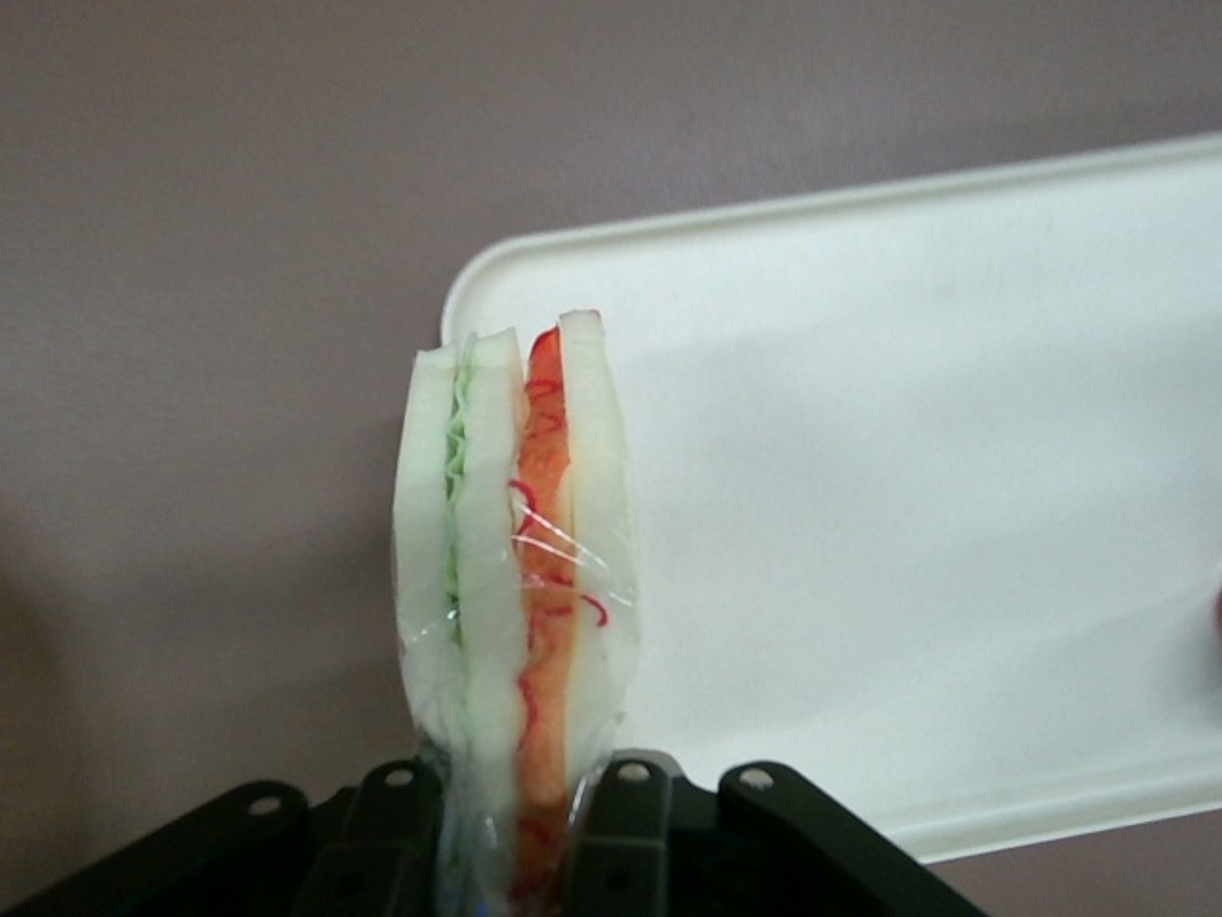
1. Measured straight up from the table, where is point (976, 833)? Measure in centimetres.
roughly 0.0 cm
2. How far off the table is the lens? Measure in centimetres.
roughly 28.4 cm
